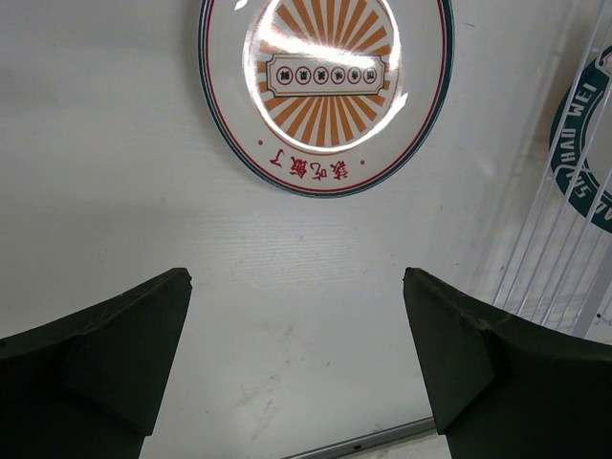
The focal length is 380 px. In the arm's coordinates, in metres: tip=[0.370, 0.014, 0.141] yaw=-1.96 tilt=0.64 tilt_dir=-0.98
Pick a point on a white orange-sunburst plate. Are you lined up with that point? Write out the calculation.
White orange-sunburst plate: at (326, 90)
Where the gripper would land if lowered vertically: (230, 197)
Gap right in the picture ≈ 0.069 m
Gap up in the picture ≈ 0.069 m
Picture right, in the arm's axes = (cos(yaw), sin(yaw)) = (cos(-1.96), sin(-1.96)) = (-0.379, -0.925)
Picture up, in the arm's axes = (-sin(yaw), cos(yaw)) = (0.925, -0.379)
Move = gap right · picture right + gap up · picture up = 0.069 · (-0.379, -0.925) + 0.069 · (0.925, -0.379) = (0.038, -0.090) m
Target = tip + move = (0.370, 0.014) + (0.038, -0.090) = (0.408, -0.076) m
Distance to move = √(0.038² + (-0.090)²) = 0.098 m
Lined up (within 0.02 m)? 0.098 ≥ 0.02, so no
